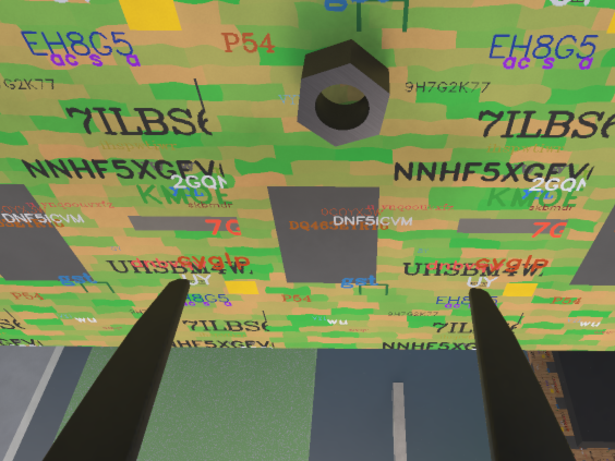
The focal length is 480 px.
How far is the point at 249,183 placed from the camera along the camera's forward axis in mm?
284

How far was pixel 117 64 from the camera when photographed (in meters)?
0.234

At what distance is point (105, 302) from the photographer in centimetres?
39.7

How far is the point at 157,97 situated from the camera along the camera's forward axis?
24.5cm

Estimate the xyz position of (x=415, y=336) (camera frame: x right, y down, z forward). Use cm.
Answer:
(9.3, 9.0, 40.4)

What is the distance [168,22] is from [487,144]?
163mm

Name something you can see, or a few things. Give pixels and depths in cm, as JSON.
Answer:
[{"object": "nut", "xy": [348, 71], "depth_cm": 20.0}]

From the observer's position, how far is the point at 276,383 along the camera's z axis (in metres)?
1.872

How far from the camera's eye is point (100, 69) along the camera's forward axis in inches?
9.31

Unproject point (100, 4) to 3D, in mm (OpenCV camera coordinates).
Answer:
(-85, -94, 213)

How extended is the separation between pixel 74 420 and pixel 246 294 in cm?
25.0

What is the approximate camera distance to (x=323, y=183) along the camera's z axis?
27.8 centimetres

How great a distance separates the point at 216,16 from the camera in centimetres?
21.0

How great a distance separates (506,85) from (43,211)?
28.0cm
